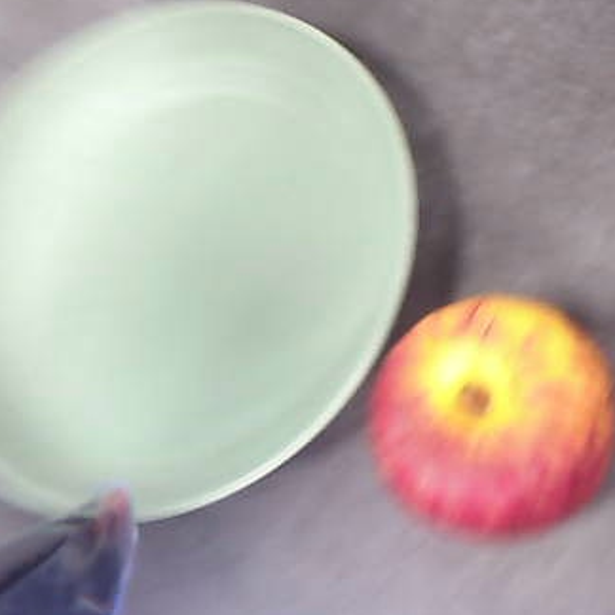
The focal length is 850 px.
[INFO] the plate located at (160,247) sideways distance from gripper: 4 inches left.
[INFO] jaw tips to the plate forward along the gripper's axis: 9 inches.
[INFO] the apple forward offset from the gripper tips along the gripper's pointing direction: 4 inches.
